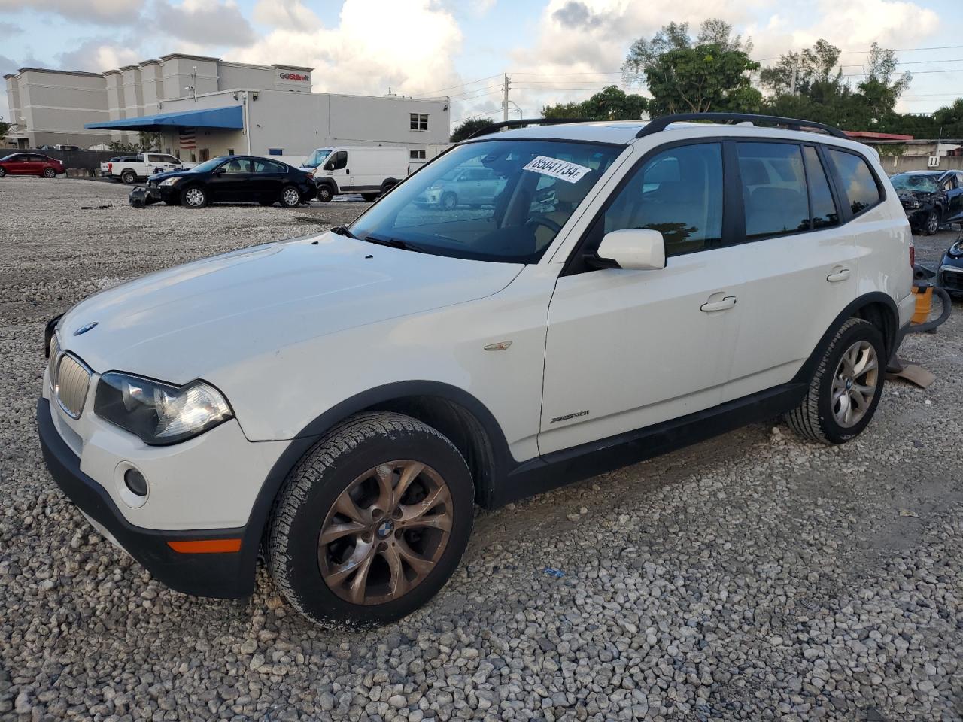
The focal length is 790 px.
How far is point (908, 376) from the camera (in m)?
6.039
